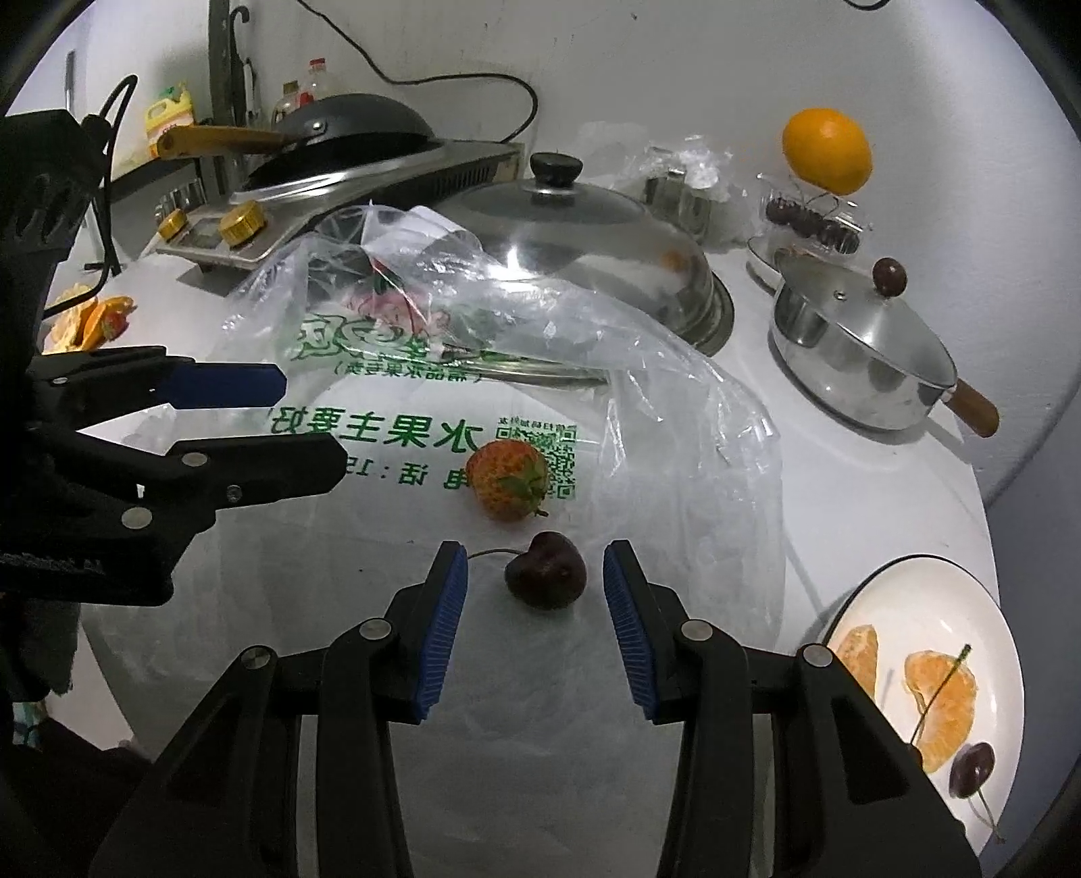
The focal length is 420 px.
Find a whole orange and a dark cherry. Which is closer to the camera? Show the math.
Whole orange: pixel (827, 150), depth ≈ 22.8 cm
Dark cherry: pixel (546, 577), depth ≈ 13.5 cm
Comparison: 13.5 < 22.8
Closer to the camera: dark cherry
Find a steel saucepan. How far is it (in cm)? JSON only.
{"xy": [857, 348], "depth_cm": 19.0}
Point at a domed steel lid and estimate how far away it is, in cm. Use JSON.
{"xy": [587, 236], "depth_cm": 26.0}
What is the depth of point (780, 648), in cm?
13.5
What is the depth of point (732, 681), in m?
0.060
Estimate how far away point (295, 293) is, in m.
0.188
